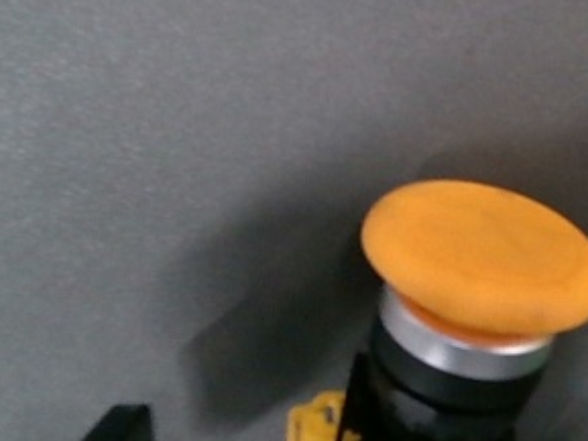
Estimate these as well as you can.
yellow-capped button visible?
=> Yes
